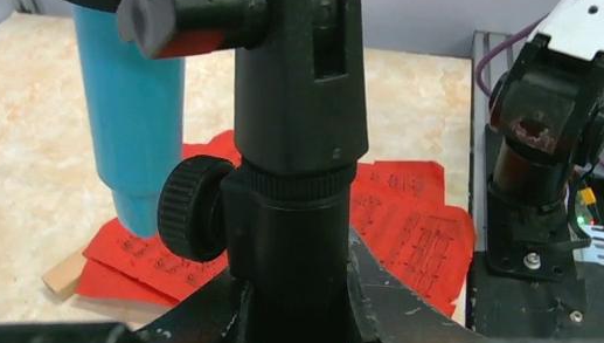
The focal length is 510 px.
Estimate depth: the small mic tripod located at (x=297, y=125). [inches] -> 3.3 inches
Estimate depth: the point at (x=457, y=15). [inches] -> 27.6 inches
Estimate depth: the point at (x=216, y=242). [inches] -> 4.1 inches
Estimate depth: the point at (x=148, y=285). [inches] -> 15.6 inches
Estimate depth: the point at (x=418, y=233). [inches] -> 17.7 inches
Estimate depth: the point at (x=18, y=180). [inches] -> 20.5 inches
